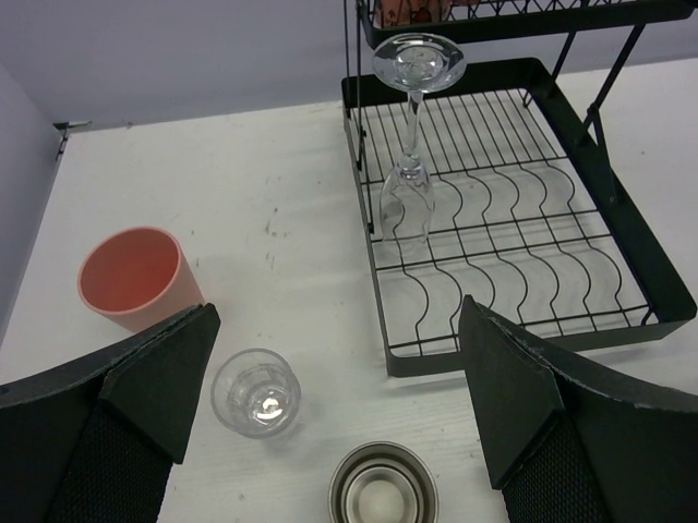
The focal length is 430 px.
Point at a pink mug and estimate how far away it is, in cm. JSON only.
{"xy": [136, 280], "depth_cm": 40.4}
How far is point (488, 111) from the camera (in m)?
0.620
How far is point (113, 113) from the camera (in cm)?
66.2
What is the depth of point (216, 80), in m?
0.639
